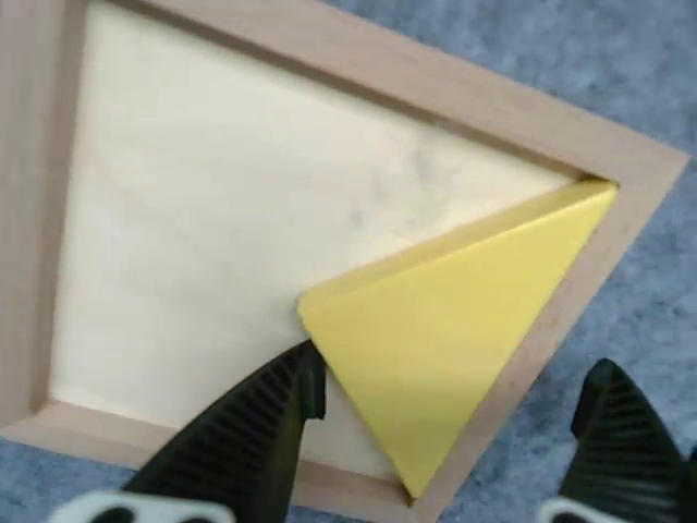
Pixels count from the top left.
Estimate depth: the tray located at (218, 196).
Approximately 4.0 inches.
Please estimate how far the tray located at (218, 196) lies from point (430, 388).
Approximately 2.5 inches.
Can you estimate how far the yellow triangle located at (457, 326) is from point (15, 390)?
Approximately 4.2 inches.
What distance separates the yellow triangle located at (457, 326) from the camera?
Approximately 4.2 inches.
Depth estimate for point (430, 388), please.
Approximately 4.6 inches.
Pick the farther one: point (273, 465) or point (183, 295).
Point (183, 295).
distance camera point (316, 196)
Approximately 4.0 inches.
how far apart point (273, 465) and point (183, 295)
Approximately 1.8 inches.
